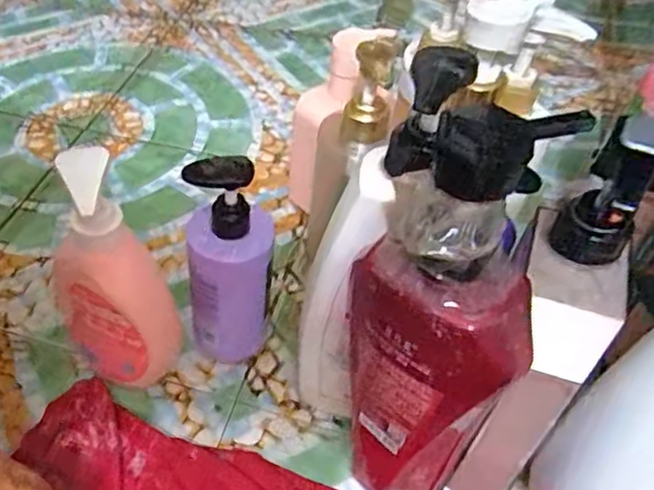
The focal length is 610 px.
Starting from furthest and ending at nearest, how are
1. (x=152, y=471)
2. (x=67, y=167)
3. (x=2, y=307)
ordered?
(x=2, y=307) → (x=152, y=471) → (x=67, y=167)

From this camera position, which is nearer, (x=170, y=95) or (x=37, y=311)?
(x=37, y=311)

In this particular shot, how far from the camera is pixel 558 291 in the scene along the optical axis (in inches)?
13.28

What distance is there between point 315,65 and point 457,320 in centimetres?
66.7

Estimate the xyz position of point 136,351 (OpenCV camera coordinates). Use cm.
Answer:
(-14.0, 7.7, 42.1)

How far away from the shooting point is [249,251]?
0.409 metres

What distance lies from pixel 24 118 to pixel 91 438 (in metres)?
0.463

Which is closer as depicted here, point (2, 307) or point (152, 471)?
point (152, 471)

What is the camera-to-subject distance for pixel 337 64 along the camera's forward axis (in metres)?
0.535

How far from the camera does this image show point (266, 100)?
0.801m

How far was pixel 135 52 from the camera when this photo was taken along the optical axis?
87.1 centimetres

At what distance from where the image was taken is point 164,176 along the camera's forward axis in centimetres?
66.0

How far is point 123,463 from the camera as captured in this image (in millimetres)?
417

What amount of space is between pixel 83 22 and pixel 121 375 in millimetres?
690

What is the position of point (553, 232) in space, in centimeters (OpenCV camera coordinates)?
(11.1, -0.5, 34.9)

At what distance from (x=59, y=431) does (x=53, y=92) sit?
507mm

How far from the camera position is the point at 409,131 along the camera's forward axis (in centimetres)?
30.2

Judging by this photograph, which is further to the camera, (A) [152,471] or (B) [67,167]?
(A) [152,471]

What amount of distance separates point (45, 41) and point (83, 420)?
65.5cm

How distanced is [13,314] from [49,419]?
0.381ft

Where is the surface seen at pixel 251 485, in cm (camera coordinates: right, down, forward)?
(-5.5, 16.9, 41.7)

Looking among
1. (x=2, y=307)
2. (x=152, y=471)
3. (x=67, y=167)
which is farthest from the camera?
(x=2, y=307)

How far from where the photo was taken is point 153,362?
436mm
